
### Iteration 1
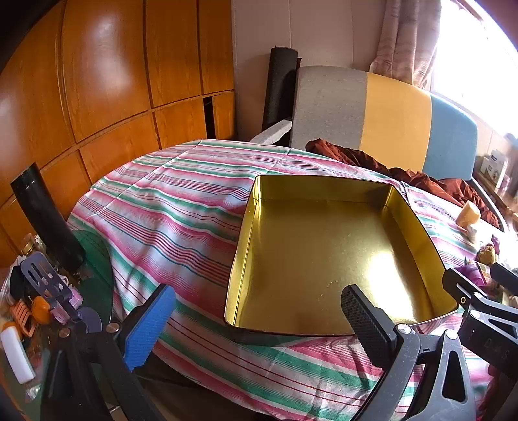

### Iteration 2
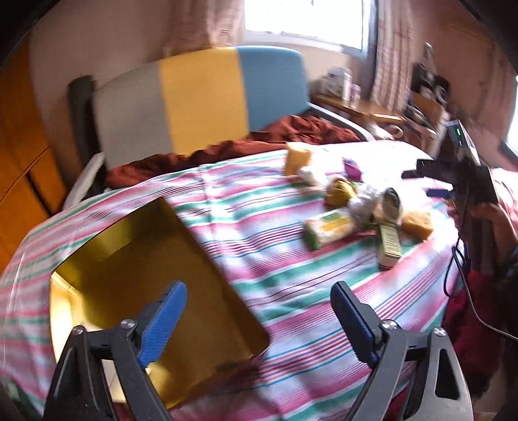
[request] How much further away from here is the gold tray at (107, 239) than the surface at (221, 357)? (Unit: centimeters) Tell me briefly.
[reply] Depth difference is 8.0 centimetres.
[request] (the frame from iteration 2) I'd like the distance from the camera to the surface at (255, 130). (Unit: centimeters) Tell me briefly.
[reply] It's about 92.9 centimetres away.
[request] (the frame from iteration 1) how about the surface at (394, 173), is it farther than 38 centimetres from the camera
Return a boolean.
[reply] True
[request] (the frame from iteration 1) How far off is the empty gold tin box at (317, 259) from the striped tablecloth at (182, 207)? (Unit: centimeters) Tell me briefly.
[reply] My estimate is 27.2 centimetres.
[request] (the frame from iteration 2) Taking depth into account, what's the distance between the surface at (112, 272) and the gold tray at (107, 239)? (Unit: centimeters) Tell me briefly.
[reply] The distance is about 5.5 centimetres.
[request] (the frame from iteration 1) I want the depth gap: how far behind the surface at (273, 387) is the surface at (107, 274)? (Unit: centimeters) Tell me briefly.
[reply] The surface at (107, 274) is farther by 10.3 centimetres.
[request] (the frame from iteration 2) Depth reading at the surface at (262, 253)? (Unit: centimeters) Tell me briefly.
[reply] 28.2 centimetres.
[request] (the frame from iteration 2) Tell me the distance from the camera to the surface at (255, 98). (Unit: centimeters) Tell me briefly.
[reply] Maybe 83.5 centimetres.
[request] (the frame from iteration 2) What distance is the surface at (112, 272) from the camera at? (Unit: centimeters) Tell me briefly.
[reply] Approximately 25.9 centimetres.
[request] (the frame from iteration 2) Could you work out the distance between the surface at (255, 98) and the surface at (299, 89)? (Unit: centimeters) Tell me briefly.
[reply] Roughly 27.0 centimetres in a straight line.
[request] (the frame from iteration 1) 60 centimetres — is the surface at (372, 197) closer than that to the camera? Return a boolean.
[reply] True
